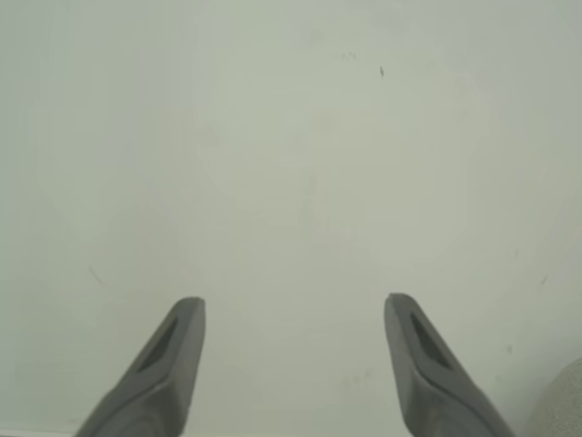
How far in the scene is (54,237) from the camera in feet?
2.013

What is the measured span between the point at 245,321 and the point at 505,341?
0.322 metres

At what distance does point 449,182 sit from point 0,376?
0.729 meters

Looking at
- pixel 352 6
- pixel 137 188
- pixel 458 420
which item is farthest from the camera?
pixel 137 188

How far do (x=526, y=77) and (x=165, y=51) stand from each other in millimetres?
363

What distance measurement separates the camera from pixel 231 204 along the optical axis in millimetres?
544

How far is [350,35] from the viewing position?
472 millimetres

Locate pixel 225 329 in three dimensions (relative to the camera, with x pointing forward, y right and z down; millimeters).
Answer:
(594, -87, 147)

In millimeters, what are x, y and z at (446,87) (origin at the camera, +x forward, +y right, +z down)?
(462, 152, -126)

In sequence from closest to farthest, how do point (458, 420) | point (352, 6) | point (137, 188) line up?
point (458, 420), point (352, 6), point (137, 188)

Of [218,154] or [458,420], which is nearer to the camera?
[458,420]

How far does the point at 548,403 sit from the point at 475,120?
0.283m

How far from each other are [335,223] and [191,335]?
430 millimetres

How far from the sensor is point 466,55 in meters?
0.451

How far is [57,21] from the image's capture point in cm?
53.5

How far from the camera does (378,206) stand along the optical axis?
505mm

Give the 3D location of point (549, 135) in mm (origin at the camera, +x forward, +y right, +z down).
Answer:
(449, 252, -80)

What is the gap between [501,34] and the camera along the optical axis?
17.32 inches

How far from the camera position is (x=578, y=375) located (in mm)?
379

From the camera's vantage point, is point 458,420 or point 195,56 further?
point 195,56

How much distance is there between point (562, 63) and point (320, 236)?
0.287 m

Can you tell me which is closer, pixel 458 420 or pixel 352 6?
pixel 458 420

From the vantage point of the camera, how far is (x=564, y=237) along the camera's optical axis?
0.468 metres
